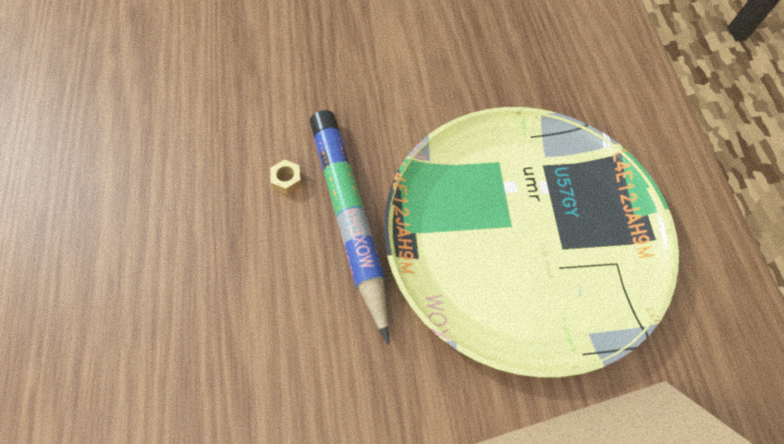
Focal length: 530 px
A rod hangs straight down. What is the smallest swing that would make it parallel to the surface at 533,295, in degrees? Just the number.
90
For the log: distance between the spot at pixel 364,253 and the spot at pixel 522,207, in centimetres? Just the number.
9.4
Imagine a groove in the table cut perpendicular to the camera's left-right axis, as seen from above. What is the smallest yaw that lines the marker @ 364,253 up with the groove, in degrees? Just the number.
19
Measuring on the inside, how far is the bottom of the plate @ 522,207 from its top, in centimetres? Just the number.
1.0
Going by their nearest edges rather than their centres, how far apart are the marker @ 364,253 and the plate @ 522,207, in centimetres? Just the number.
0.5
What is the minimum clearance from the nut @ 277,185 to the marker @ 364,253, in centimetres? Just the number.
1.2
